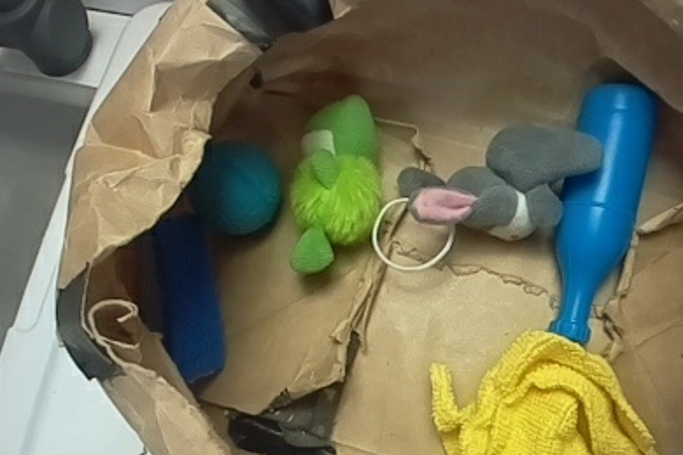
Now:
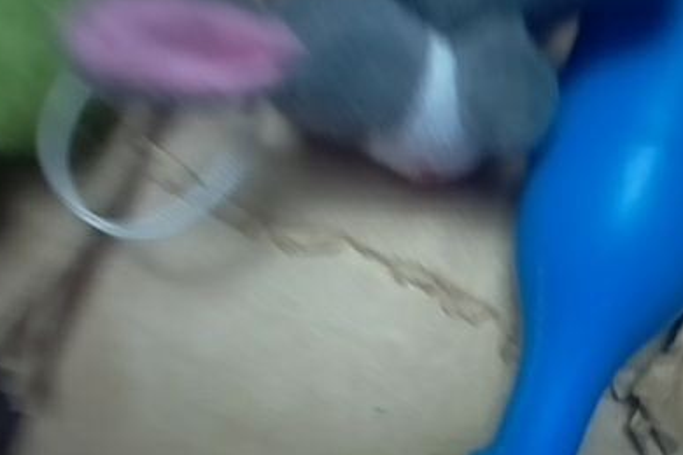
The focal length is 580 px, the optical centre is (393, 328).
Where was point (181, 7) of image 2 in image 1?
[445, 193]
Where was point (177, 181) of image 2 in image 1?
[407, 251]
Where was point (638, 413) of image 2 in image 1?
[607, 321]
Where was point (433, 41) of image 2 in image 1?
[518, 194]
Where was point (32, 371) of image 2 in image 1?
[358, 333]
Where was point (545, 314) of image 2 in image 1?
[567, 283]
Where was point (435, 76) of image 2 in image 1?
[519, 205]
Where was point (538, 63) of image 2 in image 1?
[554, 198]
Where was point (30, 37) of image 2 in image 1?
[370, 201]
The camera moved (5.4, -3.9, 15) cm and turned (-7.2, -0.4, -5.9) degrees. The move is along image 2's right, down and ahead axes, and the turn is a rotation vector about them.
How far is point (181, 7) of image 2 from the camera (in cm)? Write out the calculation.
Same point in image 1: (445, 193)
Lens distortion: too large to triangulate
Depth ≈ 6.8 cm
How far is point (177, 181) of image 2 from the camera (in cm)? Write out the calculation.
Same point in image 1: (407, 251)
Lens distortion: small
Corrected for the turn = (407, 251) rotated by (7.2, 0.4, 5.9) degrees = (423, 177)
Shift in x = 423 - 177 = 246 px
Pixels from centre = 423 - 393 = 30 px
Depth = (focal length · move right - pixels from centre · move ahead) / shift = (580 · 5.4 - 30 · 15) / 246 = (3132 - 450) / 246 = 2682 / 246 = 10.9 cm
